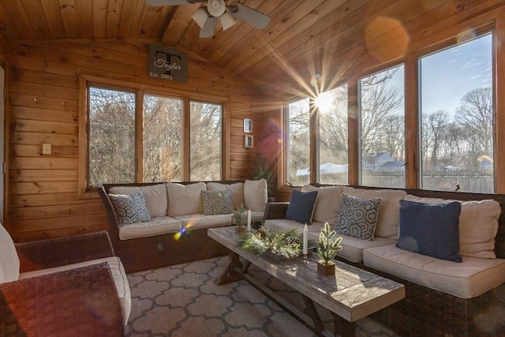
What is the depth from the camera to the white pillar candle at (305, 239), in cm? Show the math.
Edge pixels: (305, 224), (305, 255)
Actual span across the line of sight ≈ 22.3 cm
Apparent span = 255 - 224 = 31 px
Focal length ≈ 270 px
Distance from the camera = focal length * actual span / apparent span = 270 * 22.3 / 31 = 194.2 cm
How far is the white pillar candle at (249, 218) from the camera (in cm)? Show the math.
Edge pixels: (249, 208), (249, 231)
Actual span across the line of sight ≈ 21.5 cm
Apparent span = 231 - 208 = 23 px
Distance from the camera = focal length * actual span / apparent span = 270 * 21.5 / 23 = 252.4 cm
